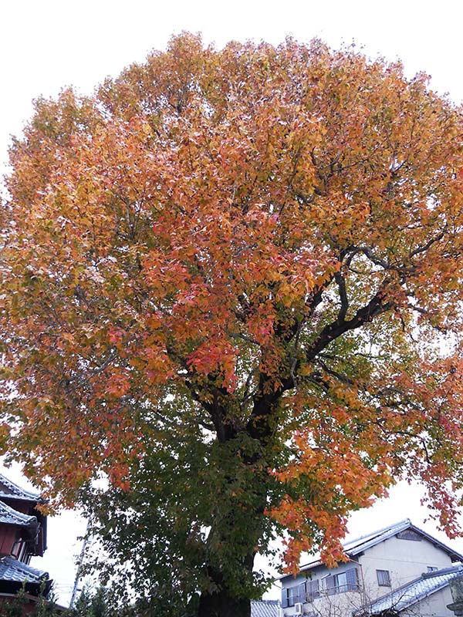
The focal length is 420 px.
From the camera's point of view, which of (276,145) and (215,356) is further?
(276,145)

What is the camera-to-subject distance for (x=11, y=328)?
252 inches

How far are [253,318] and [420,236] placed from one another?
12.4ft

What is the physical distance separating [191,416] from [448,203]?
6.95 meters

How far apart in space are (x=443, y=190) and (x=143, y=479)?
8588mm

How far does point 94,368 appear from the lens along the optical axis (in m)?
6.58

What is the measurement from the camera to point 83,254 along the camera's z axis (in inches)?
248

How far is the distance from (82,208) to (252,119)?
3525mm

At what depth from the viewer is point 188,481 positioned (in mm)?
8352

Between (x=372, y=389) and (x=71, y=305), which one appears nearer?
(x=71, y=305)

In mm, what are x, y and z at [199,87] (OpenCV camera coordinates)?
(-806, -5567, 10539)

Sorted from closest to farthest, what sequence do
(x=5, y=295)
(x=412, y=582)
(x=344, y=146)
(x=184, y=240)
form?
(x=5, y=295) < (x=184, y=240) < (x=344, y=146) < (x=412, y=582)

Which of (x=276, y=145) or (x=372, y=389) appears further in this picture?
(x=372, y=389)

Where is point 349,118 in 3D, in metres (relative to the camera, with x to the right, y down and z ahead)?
(2.25, -3.61, 7.94)

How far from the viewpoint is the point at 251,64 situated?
9773mm

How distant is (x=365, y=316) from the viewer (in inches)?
362

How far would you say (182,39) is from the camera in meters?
10.9

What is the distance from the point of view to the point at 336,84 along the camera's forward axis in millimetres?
8203

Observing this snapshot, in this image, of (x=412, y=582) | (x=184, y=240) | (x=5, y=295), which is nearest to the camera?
(x=5, y=295)

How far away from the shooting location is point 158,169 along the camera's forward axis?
6711 mm

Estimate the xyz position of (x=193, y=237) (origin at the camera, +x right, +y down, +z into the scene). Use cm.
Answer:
(-57, -105, 623)

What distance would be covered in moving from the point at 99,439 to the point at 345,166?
681cm

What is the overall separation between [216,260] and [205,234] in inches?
17.6
